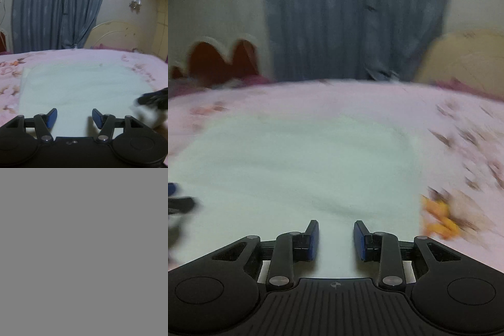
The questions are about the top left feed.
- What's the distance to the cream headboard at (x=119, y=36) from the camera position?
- About 165.6 centimetres
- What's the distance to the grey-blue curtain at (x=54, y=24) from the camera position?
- About 116.9 centimetres
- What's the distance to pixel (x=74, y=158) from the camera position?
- About 4.2 centimetres
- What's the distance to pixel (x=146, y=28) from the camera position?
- About 171.9 centimetres
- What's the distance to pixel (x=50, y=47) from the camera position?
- About 136.7 centimetres
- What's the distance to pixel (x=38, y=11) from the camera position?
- About 96.6 centimetres
